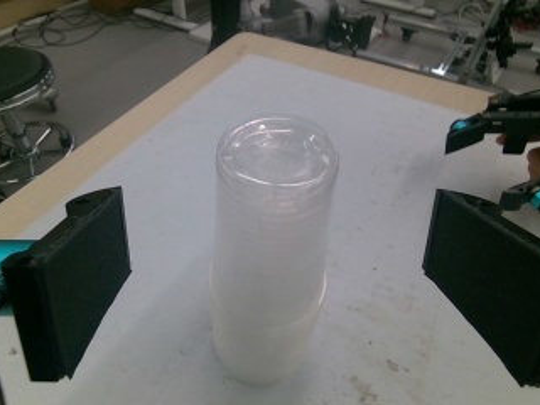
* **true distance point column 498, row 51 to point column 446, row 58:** 32.5 centimetres.
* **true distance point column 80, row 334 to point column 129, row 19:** 254.7 centimetres.
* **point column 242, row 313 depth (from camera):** 18.8 centimetres.
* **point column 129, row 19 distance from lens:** 218.6 centimetres.
